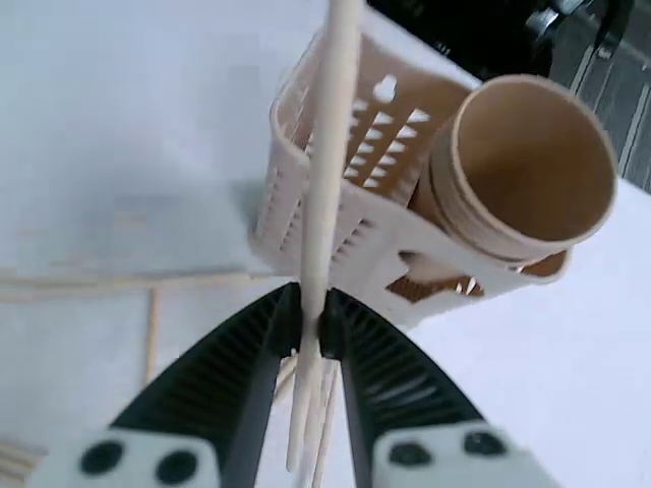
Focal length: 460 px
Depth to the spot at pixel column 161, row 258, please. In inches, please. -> 12.5 in.
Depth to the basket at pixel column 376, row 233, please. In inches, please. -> 8.9 in.
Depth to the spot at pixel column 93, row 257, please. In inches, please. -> 12.1 in.
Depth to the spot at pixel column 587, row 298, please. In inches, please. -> 15.5 in.
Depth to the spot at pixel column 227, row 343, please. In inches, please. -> 4.2 in.
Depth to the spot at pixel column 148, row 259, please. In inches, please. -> 12.4 in.
